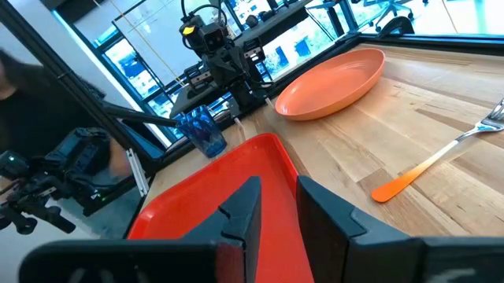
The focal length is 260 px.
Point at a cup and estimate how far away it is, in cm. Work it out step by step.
Location: (197, 125)
Edge pixels: (191, 141), (216, 125)
Span in pixels = sqrt((216 - 191)**2 + (141 - 125)**2) = 30 px
Physical span ~ 7.0 cm
Distance = focal length * physical span / span in pixels = 260 * 7.0 / 30 = 60.7 cm
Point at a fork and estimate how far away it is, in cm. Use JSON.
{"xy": [491, 124], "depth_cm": 28.2}
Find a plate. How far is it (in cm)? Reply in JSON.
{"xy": [339, 81], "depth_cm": 59.5}
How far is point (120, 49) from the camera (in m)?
2.90
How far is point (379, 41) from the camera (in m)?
0.65
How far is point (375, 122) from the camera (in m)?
0.40
